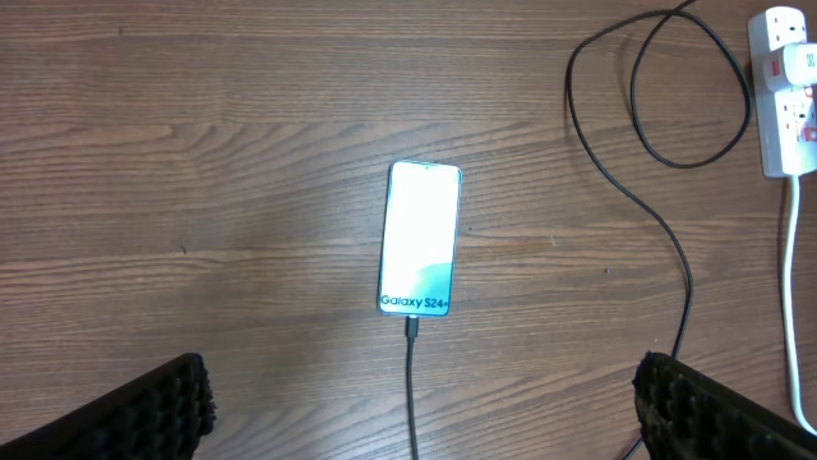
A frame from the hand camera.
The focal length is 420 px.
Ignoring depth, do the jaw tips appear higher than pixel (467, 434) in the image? Yes.
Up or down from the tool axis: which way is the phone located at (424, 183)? Down.
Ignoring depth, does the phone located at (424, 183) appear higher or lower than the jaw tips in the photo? Higher.
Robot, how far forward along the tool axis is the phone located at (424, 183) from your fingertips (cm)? 34.2 centimeters.
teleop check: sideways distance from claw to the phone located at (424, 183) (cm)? Right: 1.5 centimeters.
